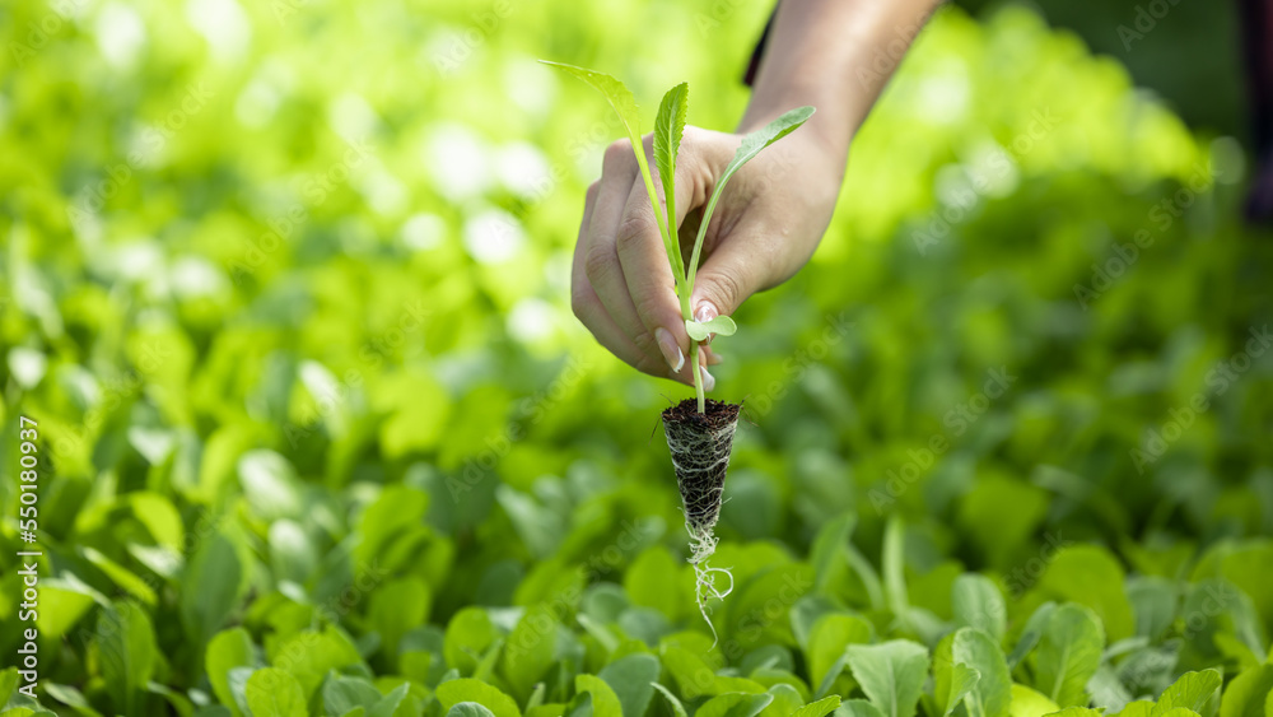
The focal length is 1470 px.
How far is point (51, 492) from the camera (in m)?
0.651
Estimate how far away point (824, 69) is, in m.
0.601
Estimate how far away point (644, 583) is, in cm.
64.0
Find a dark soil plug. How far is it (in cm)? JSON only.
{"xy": [702, 480], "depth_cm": 51.5}
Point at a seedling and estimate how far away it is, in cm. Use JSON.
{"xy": [710, 418], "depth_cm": 49.9}
